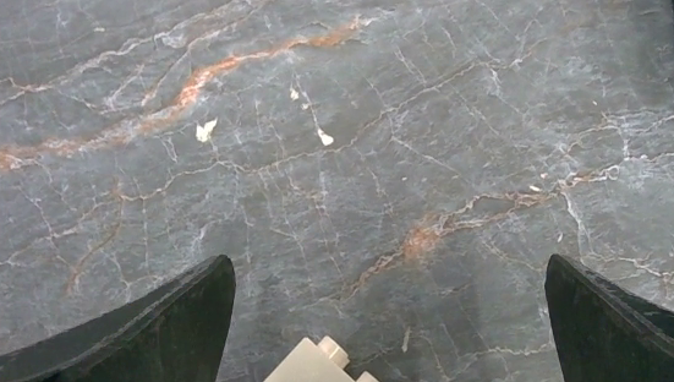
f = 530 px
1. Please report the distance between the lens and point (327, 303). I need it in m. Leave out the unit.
0.189
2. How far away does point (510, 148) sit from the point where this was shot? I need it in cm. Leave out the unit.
21.0
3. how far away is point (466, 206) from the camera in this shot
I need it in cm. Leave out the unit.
20.1
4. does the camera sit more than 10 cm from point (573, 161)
yes
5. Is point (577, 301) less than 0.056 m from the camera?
no
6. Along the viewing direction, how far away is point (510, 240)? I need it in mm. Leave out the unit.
194
